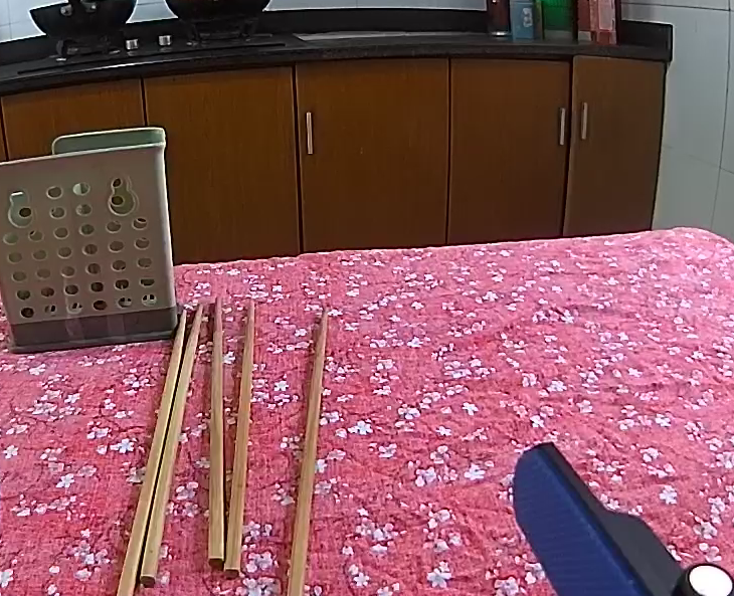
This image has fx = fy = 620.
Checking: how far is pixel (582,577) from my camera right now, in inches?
Somewhere near 3.4 in.
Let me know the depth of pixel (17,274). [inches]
14.8 in, roughly.
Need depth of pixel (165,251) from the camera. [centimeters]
It's about 40.2 cm away.
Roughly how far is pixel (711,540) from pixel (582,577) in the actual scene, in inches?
I get 9.2 in.
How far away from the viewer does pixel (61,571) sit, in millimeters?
I'd estimate 229 mm.
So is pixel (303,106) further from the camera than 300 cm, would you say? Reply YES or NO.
NO
